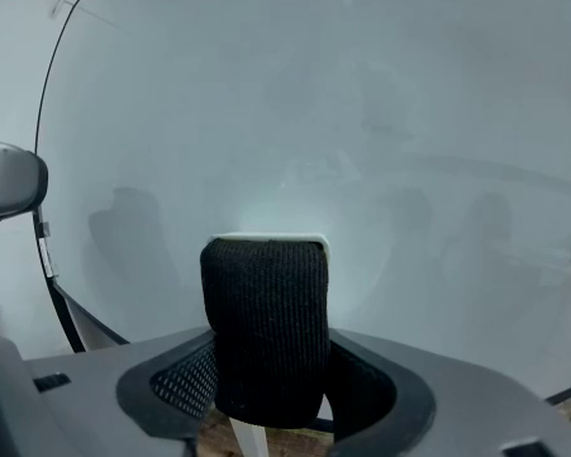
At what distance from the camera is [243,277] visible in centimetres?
8.0

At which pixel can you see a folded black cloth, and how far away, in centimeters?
(265,327), 7.5 centimeters

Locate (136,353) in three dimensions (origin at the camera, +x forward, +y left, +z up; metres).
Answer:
(0.056, 0.061, -0.051)

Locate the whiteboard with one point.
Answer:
[381, 148]

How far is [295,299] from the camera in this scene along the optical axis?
76mm

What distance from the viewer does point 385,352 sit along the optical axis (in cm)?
6.7

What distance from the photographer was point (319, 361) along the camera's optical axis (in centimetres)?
7.8

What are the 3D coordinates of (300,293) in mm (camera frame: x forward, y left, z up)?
(77, -6, -27)

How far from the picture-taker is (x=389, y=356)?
6.4cm

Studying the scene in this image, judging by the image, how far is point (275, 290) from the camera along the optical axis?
7.7 centimetres

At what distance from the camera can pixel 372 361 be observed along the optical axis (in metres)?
0.063

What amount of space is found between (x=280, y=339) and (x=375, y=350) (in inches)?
1.68

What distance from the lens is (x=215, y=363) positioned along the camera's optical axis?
8.5 cm

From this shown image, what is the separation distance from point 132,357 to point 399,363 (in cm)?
10.5
